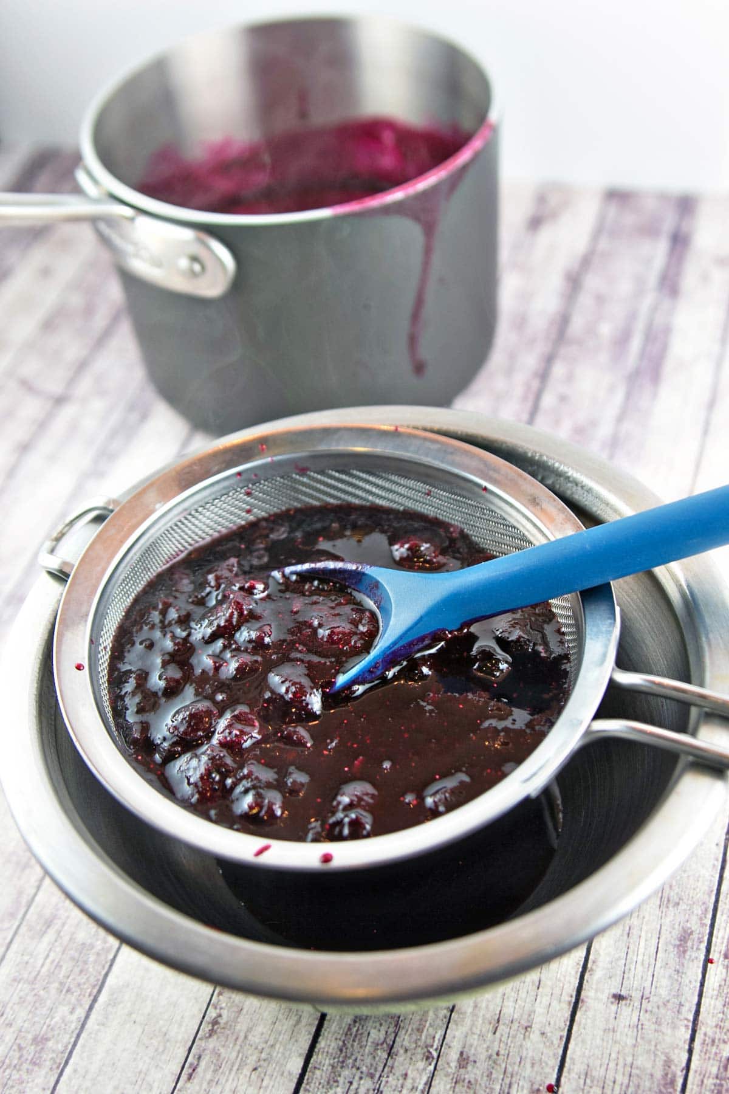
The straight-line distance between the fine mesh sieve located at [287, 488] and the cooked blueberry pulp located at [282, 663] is 0.087 metres.
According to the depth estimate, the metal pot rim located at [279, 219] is 0.698 metres from the camera.
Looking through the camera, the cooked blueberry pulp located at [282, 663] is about 0.539 metres away.
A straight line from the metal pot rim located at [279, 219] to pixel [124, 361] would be 0.225 metres long.
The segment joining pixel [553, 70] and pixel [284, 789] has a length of 0.570 metres.
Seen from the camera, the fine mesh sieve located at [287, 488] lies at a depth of 0.601 metres.
